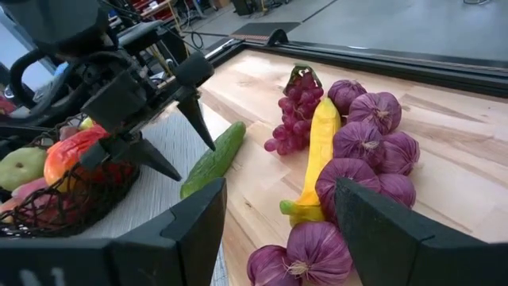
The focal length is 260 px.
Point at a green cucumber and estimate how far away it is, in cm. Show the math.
Location: (213, 159)
Edge pixels: (204, 153), (225, 172)
Apparent span = sqrt((225 - 204)**2 + (172 - 153)**2) = 28 px
True span ~ 4.3 cm
Depth = focal length * true span / apparent span = 260 * 4.3 / 28 = 39.9 cm
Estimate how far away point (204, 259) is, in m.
0.08
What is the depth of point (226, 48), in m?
0.80
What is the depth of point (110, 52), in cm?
26.5
